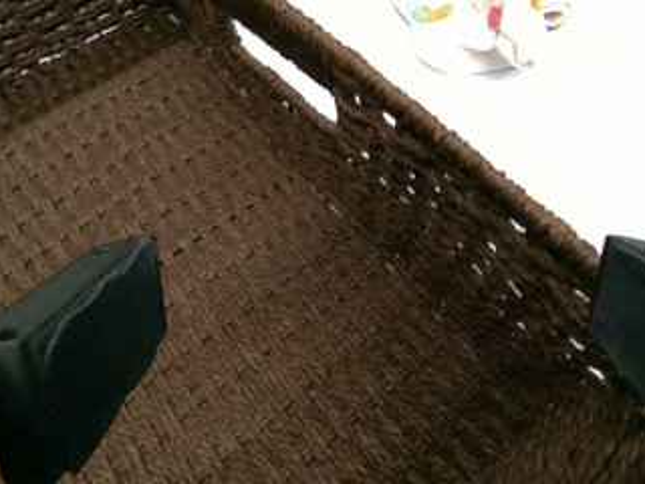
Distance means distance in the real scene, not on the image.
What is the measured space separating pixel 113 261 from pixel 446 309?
0.178 m

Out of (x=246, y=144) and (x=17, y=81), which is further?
(x=17, y=81)

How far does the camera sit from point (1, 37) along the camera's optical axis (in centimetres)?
29.1

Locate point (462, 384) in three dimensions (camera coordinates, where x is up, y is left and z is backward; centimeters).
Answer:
(-7.0, -6.9, -21.2)

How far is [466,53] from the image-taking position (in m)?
0.290

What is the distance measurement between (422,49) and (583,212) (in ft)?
0.504

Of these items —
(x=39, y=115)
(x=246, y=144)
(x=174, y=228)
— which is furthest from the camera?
(x=39, y=115)

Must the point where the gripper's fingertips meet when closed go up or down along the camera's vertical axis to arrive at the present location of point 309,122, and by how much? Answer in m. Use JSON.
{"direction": "up", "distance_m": 0.065}

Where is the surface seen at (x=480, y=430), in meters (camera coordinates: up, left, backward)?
(-0.089, -0.075, -0.203)

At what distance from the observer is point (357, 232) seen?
0.249 meters

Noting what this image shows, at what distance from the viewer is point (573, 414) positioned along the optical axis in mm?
160

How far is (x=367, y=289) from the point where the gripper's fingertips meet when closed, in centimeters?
12.4

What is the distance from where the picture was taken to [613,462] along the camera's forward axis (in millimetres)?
110

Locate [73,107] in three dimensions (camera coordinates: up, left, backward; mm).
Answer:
(91, 168, -302)

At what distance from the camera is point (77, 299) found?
6.8 cm

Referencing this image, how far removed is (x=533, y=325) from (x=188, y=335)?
165 millimetres

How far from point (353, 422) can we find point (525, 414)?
0.267 feet

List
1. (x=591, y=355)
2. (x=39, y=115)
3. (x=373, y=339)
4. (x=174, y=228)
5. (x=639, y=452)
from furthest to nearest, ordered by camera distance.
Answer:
(x=39, y=115), (x=174, y=228), (x=373, y=339), (x=591, y=355), (x=639, y=452)

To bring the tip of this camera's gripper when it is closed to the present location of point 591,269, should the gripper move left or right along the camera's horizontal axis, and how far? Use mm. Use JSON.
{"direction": "right", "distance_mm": 58}

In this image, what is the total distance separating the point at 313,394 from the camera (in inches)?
8.46

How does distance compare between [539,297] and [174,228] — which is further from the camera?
[174,228]

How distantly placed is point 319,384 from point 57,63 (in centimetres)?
29.1

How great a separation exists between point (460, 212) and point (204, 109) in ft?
0.675

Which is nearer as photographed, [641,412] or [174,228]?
[641,412]

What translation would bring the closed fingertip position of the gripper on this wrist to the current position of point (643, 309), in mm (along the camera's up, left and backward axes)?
(-5, -43, 38)

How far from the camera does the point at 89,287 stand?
71 mm

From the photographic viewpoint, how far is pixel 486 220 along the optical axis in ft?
0.465
